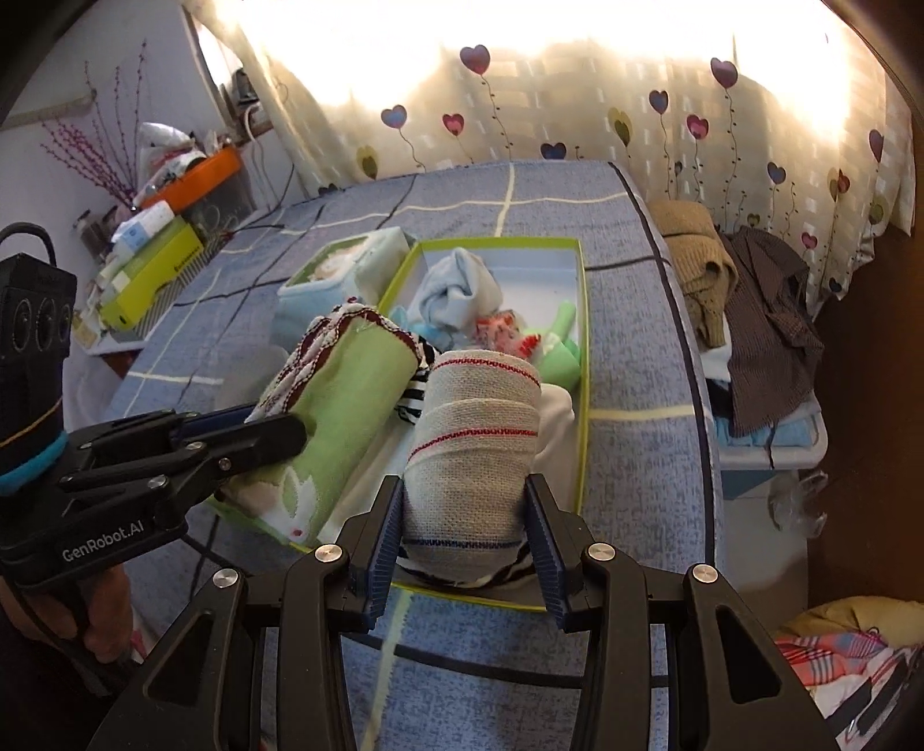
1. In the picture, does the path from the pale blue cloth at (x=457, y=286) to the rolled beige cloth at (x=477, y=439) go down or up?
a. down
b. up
a.
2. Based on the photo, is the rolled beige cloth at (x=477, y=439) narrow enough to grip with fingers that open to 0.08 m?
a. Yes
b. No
a.
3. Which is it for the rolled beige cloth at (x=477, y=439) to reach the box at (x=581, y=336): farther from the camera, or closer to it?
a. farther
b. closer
a.
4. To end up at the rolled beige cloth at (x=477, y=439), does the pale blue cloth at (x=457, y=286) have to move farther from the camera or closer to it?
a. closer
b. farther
a.
